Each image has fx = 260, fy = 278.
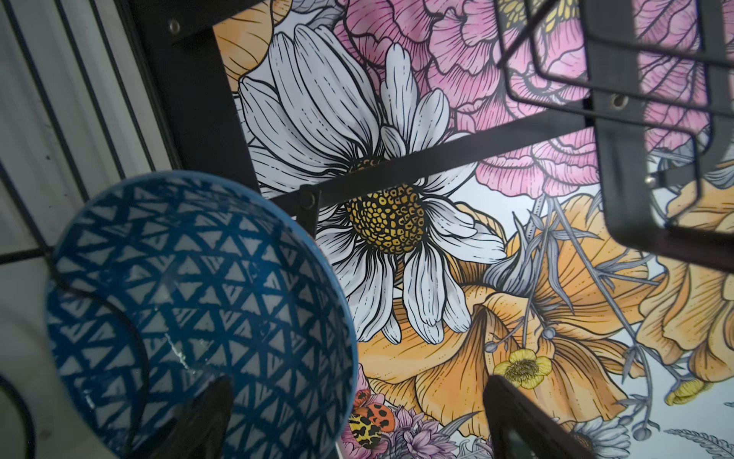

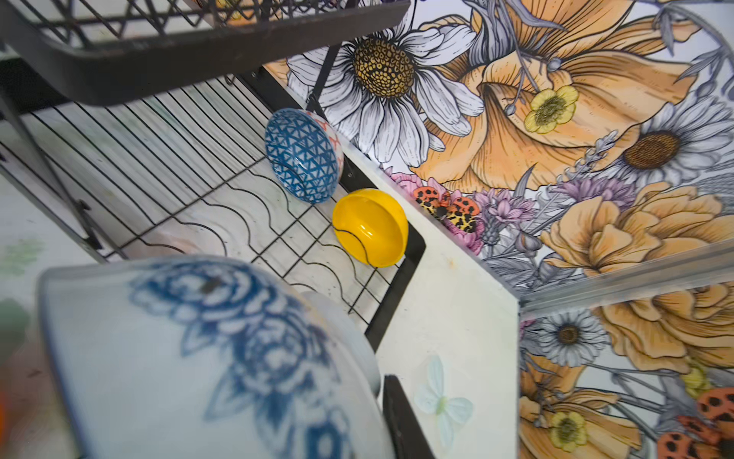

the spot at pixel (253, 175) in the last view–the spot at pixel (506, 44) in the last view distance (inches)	15
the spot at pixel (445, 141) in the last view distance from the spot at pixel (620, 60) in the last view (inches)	9
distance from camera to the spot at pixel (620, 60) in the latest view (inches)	12
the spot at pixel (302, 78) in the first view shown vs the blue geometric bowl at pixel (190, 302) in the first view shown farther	spot at pixel (302, 78) in the first view shown
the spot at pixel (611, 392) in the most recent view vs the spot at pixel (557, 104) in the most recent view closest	spot at pixel (557, 104) in the most recent view
